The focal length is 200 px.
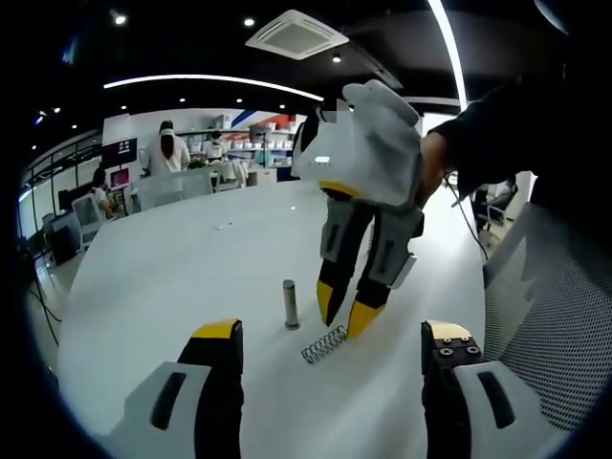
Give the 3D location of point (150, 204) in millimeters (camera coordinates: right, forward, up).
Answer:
(-894, 752, 162)

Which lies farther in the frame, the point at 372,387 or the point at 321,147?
the point at 372,387

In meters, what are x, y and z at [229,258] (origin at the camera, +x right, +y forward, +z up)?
(-0.170, 0.341, -0.043)

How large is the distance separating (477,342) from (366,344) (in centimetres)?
13.8

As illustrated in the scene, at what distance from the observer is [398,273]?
0.472 feet

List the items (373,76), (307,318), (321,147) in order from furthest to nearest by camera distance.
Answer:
1. (373,76)
2. (307,318)
3. (321,147)

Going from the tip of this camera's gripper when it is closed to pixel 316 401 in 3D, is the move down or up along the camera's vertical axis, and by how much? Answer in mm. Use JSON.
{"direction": "down", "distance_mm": 74}

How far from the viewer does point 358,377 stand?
0.474ft

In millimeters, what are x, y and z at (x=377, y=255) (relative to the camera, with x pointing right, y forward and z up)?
(43, 154, -16)

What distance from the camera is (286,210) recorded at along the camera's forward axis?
0.665 m

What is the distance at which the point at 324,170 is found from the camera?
0.350 ft

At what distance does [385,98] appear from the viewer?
0.283ft

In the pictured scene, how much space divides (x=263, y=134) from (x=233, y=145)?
84.9 cm

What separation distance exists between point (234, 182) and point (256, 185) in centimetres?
42.5

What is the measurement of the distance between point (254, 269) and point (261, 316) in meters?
0.113

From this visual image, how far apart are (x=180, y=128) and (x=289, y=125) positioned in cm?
261.6

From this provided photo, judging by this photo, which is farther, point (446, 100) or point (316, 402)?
point (446, 100)

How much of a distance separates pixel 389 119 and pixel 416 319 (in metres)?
0.218

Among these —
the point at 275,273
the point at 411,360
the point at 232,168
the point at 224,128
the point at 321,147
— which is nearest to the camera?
the point at 321,147

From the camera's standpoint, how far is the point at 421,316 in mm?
214

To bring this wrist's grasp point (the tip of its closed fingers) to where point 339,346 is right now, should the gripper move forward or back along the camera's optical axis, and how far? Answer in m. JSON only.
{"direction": "forward", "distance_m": 0.064}

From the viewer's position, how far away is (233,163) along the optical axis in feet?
7.244

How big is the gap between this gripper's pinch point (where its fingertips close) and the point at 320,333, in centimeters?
9.3

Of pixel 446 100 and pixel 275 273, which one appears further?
pixel 446 100

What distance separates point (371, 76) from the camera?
283.6 centimetres

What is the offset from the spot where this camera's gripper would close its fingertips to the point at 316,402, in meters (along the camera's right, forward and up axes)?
(-0.008, 0.005, -0.075)

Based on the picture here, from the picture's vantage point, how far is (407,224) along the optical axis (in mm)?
139
